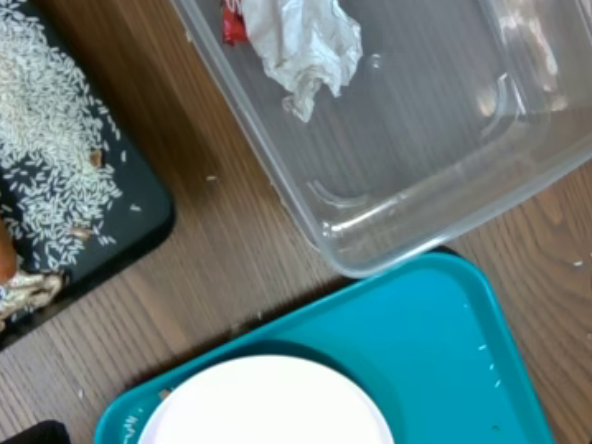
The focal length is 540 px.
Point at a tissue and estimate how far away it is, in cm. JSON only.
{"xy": [302, 30], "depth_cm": 29.8}
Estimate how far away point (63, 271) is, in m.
0.351
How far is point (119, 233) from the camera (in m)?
0.351
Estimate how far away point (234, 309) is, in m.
0.375
